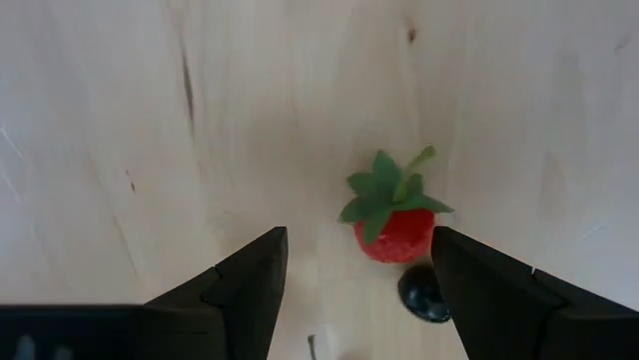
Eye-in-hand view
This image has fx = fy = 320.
(1) distance from camera to the loose strawberry located at column 396, row 225 (m)? Use a full sentence.
Solution: Relative to the camera, the loose strawberry located at column 396, row 225 sits at a depth of 0.123 m.
(2) Does the direction the gripper faces take it within 0.03 m of the loose strawberry located at column 396, row 225? Answer yes or no.
Solution: Yes
